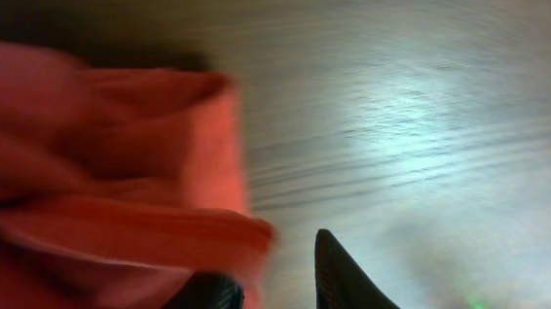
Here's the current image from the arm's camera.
### From the fingertips, how would one move along the gripper's axes to arrive at the red fabric located at (104, 144)? Tell me briefly.
You'd move 2.7 inches left, 0.5 inches up and 1.6 inches forward.

